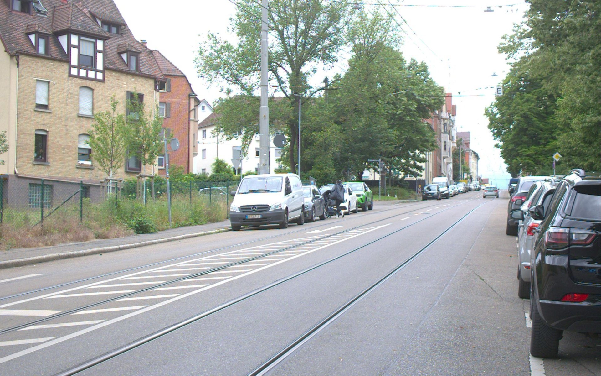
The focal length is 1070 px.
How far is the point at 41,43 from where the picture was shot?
64.0 m

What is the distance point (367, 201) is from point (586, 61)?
26161 millimetres

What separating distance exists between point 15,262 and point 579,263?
14.0 metres

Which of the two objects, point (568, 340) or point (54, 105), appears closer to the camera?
point (568, 340)

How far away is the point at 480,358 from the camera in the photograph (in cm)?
937

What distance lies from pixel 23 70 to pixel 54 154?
5355mm

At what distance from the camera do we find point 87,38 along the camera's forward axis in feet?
218

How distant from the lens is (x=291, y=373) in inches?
328

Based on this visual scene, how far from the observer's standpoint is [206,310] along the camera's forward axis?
40.7ft

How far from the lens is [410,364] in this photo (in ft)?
29.1

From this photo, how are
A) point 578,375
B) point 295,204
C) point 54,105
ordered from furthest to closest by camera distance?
point 54,105
point 295,204
point 578,375

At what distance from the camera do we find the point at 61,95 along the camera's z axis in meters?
64.6

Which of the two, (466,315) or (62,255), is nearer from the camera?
(466,315)

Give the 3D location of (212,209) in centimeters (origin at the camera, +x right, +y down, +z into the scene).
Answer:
(-316, 90, 3911)

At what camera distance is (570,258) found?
8.58 meters

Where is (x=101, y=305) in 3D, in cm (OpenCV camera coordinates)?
(-241, 147, 1312)

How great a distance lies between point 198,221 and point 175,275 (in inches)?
770

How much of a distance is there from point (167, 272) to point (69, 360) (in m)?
8.72

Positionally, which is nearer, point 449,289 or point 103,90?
point 449,289

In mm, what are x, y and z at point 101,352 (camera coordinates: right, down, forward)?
(-1724, 1463, 9371)

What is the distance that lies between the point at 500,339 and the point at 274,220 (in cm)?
2508

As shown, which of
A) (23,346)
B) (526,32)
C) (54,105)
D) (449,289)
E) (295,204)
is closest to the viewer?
(23,346)

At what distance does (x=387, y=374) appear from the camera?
8.33 metres
